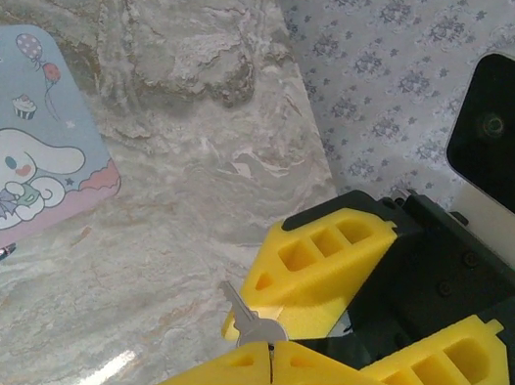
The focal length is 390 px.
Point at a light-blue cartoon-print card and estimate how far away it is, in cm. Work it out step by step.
Position in the image: (30, 165)
Edges: (33, 26), (33, 233)
Size in pixels = 233 − 26 = 207 px
Actual size ≈ 14.2 cm
Distance = focal length × actual size / size in pixels = 390 × 14.2 / 207 = 26.8 cm
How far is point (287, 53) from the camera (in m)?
0.648
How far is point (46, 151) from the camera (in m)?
0.257
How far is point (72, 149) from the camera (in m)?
0.271
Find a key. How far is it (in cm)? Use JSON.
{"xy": [255, 329], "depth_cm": 10.1}
